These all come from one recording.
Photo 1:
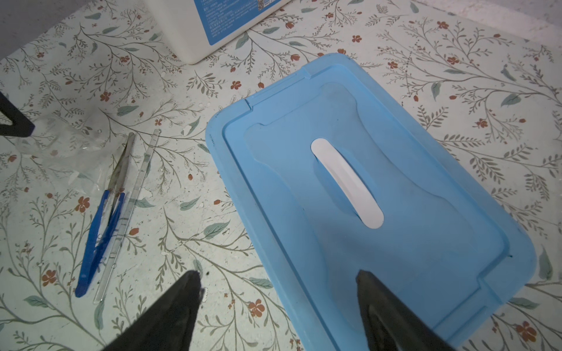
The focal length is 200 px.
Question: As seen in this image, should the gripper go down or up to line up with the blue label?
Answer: Up

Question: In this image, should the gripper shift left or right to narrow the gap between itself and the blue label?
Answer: Left

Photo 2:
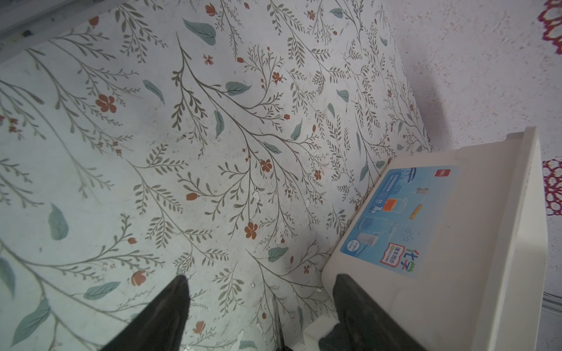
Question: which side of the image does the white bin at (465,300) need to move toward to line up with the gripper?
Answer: Left

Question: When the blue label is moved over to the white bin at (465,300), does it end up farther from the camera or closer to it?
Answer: Closer

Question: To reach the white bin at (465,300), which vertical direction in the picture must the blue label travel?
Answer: Down

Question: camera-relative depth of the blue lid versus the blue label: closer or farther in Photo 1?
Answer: Closer

